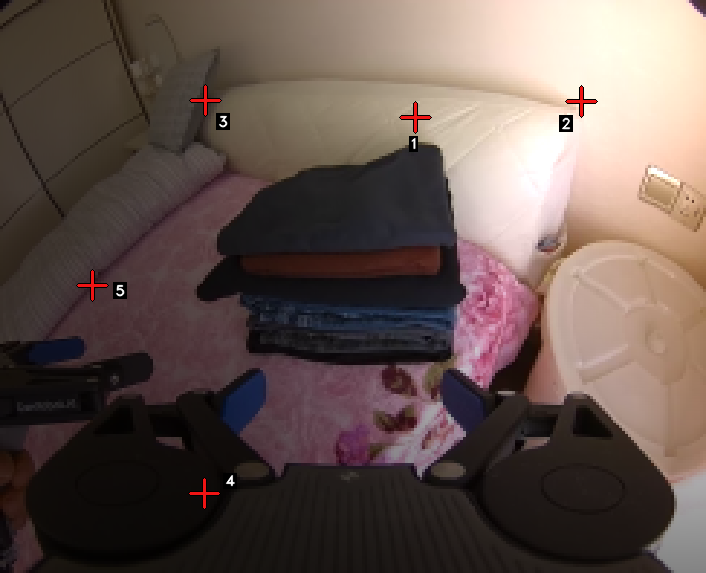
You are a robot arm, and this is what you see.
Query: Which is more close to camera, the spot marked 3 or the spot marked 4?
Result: It's the spot marked 4.
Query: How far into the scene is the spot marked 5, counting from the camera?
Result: Looks like 30.3 inches.
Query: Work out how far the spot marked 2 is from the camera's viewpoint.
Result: 15.8 inches.
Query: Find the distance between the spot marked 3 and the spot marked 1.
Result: 27.5 inches or so.
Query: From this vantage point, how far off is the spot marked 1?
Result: It's roughly 20.1 inches from the lens.
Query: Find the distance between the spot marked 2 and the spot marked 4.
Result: About 28.4 inches, straight-line.
